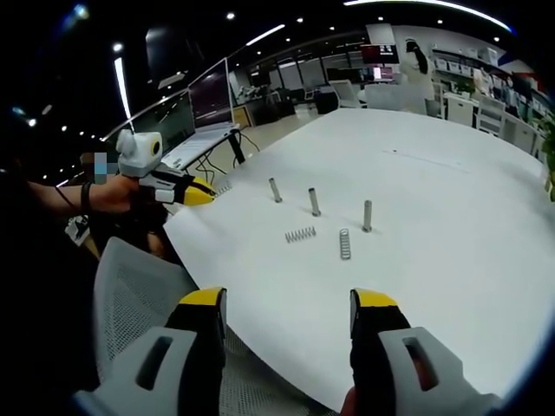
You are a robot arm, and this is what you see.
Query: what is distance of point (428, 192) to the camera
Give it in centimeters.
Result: roughly 30.0 centimeters
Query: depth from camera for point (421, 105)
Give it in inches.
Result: roughly 32.7 inches
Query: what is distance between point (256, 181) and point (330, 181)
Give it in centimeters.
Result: roughly 21.6 centimeters
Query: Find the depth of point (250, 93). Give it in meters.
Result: roughly 4.616 meters
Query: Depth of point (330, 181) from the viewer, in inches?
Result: roughly 16.5 inches
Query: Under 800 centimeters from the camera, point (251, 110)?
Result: yes
